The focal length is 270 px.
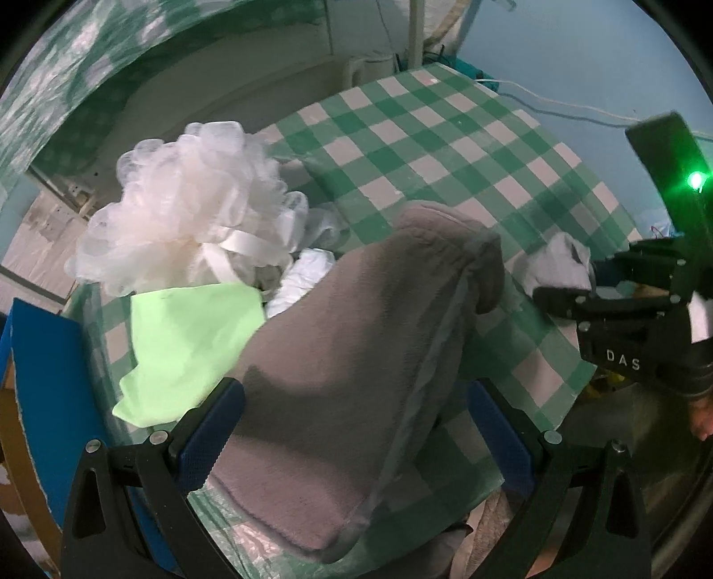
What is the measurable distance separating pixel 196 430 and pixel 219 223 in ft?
0.312

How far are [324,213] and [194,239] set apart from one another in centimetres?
9.6

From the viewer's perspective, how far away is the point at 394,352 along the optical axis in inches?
4.69

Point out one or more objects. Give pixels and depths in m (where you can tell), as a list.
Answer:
- blue box wall (49, 379)
- white mesh bath pouf (192, 201)
- light green cloth (187, 330): 0.133 m
- large grey fleece slipper (357, 356): 0.117 m
- small white sock (303, 276): 0.164 m

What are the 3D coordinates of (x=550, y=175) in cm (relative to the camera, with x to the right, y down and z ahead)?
(20.5, -13.0, 21.1)

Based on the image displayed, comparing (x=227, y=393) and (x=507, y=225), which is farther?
(x=507, y=225)

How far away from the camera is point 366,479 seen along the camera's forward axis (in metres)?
0.097

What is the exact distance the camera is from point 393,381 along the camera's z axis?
0.115 m

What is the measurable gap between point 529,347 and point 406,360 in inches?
4.61

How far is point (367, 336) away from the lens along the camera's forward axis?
120mm

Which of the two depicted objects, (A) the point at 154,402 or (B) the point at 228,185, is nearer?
(B) the point at 228,185

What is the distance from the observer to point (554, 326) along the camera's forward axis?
17.2 cm

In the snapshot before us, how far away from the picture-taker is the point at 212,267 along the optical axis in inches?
5.09

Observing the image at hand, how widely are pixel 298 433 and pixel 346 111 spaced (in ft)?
0.978

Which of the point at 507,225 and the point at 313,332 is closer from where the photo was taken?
the point at 313,332

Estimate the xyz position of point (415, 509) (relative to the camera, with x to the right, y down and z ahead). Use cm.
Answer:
(4.0, 13.8, 13.7)

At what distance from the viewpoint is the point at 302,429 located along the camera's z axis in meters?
0.104

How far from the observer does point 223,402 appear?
8.7 cm
